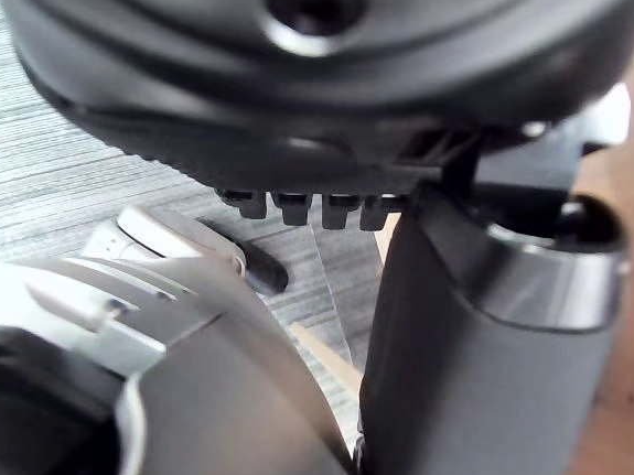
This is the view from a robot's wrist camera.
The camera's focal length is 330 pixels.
Input: How distant is the surface at 358,28 from the surface at 550,262? [cm]
Output: 3.5 centimeters
Input: Need depth of the surface at 391,270 from the camera. [cm]
Output: 6.2 centimeters
Input: Kindly provide the distance between the surface at 77,157 and the surface at 537,416. [cm]
Output: 65.4 centimeters
Input: Farther one, the surface at 77,157 or the surface at 537,416?
Output: The surface at 77,157
Input: Are the camera and the surface at 190,416 more than 3 centimeters apart? (yes/no)
Output: Yes
Input: What's the camera's distance to the surface at 550,262? [cm]
Output: 3.8 centimeters
Input: Estimate the distance from the camera to the surface at 358,28. [cm]
Output: 4.0 centimeters
